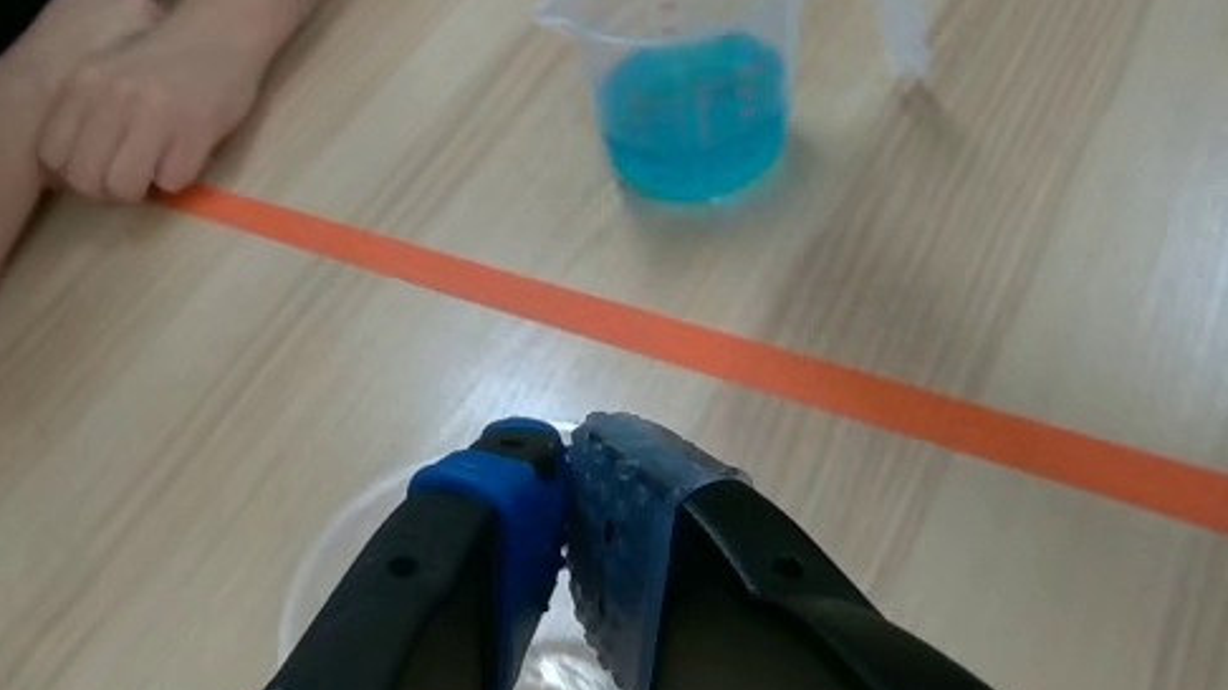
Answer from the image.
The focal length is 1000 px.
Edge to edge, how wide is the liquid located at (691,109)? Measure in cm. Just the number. 7.0
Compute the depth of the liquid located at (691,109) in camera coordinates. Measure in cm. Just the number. 36.2
